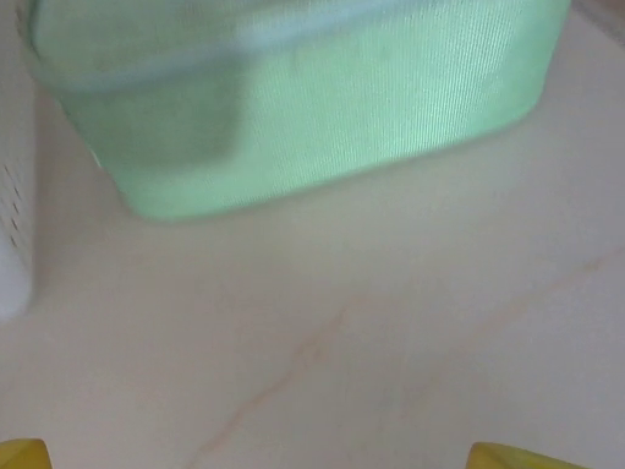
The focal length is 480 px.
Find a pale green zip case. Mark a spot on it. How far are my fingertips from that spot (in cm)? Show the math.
Where the fingertips would meet: at (257, 466), depth ~ 9.4 cm
Pale green zip case: at (213, 104), depth ~ 18.3 cm
Ahead = object depth - fingertip depth = 18.3 - 9.4 = 8.9 cm
Right of the fingertips ~ -1.6 cm
Down from the fingertips ~ -10.6 cm
Straight-line distance = sqrt(ahead**2 + right**2 + down**2) = sqrt(8.9**2 + (-1.6)**2 + (-10.6)**2) = 13.9 cm
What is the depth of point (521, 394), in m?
0.166
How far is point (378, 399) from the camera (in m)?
0.175
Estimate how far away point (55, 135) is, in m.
0.298
